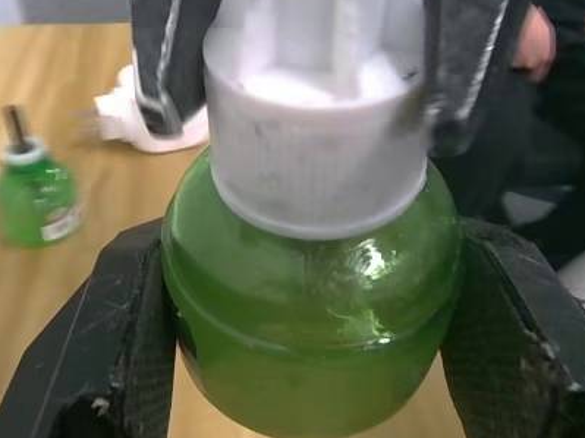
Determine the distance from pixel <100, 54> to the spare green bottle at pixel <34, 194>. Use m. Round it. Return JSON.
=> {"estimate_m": 0.23}
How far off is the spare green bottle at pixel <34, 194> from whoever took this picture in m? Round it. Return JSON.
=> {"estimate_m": 0.30}
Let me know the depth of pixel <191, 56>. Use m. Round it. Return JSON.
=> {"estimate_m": 0.06}
